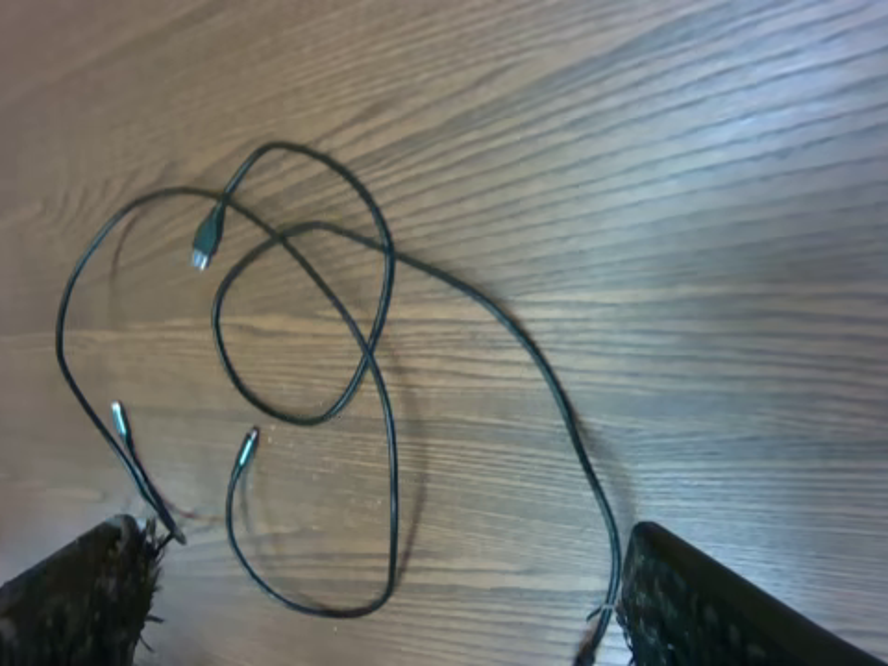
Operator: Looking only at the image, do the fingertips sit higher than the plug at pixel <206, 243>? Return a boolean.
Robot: False.
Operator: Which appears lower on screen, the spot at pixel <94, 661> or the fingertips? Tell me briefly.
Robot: In the 2D image, the spot at pixel <94, 661> appears lower than the fingertips.
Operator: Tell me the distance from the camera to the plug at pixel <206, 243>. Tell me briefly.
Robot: Roughly 17.0 inches.
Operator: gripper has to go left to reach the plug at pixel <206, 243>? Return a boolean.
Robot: true
